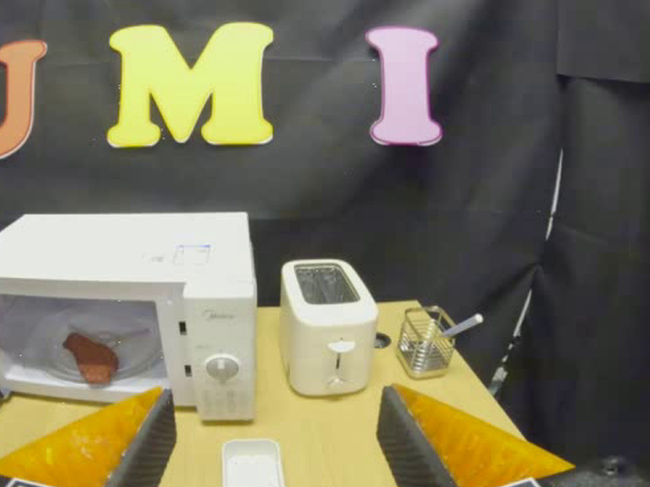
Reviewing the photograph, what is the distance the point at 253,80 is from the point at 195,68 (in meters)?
0.13

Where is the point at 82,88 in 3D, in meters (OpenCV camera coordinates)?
(-0.513, -0.385, 0.749)

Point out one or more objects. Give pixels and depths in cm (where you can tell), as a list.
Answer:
- white toaster [327, 327]: 59.1 cm
- food [92, 356]: 56.0 cm
- empty white rectangular dish [254, 486]: 43.1 cm
- wire utensil holder [425, 342]
- microwave [133, 274]: 47.0 cm

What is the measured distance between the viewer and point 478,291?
1.11 m

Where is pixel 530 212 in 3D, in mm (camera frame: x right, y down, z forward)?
(553, -88, 1038)

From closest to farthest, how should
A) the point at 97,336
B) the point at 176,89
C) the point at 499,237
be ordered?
the point at 97,336 < the point at 176,89 < the point at 499,237

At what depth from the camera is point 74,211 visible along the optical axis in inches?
32.94

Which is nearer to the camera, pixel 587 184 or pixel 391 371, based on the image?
pixel 391 371

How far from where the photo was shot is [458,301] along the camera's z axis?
111.5 centimetres

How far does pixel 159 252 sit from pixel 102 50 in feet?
1.95

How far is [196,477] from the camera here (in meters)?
0.45

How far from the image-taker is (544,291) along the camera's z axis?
1.08m

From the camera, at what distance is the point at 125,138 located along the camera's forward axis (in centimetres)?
83.2

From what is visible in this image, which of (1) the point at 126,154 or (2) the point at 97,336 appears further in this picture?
(1) the point at 126,154

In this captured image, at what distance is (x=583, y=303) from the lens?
3.010ft

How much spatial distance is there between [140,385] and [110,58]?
0.76 metres

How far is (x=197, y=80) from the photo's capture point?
0.83 m

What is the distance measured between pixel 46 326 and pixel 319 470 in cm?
51.8
